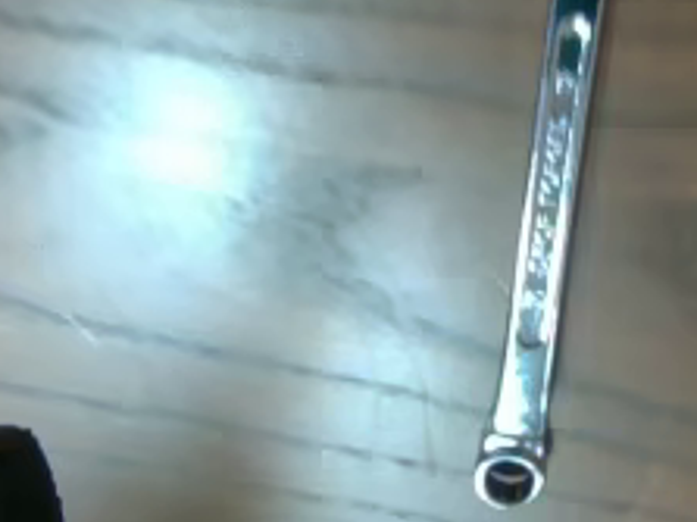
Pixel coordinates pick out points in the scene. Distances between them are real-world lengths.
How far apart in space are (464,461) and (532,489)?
1.7 cm

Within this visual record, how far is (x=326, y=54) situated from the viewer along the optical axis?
19.6 cm

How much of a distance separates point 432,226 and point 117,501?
0.112 meters

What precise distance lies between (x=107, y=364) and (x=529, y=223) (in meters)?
0.103

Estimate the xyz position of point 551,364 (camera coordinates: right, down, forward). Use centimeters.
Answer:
(4.5, 2.2, 22.1)

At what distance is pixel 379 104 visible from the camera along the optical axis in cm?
19.9

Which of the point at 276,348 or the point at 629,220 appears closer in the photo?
the point at 629,220

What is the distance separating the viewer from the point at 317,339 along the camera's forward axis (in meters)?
0.230

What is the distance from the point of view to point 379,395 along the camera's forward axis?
23.5 centimetres

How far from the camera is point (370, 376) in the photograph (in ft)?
0.765

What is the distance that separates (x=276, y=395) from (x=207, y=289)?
3.0 cm

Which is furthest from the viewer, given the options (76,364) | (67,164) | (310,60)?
(76,364)

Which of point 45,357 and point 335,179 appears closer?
point 335,179

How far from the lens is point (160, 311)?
0.769 feet

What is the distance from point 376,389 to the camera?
234mm

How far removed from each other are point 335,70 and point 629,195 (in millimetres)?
63

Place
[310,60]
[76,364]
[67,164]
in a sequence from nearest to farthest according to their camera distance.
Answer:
[310,60] < [67,164] < [76,364]

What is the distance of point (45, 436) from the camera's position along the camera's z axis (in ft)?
0.850

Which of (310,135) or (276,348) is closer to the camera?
(310,135)

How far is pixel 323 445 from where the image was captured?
0.246 m

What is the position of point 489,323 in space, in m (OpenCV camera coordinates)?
(0.031, 0.013, 0.220)

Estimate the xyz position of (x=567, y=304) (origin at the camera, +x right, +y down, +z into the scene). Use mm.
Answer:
(47, 9, 214)

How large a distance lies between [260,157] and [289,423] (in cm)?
6.7
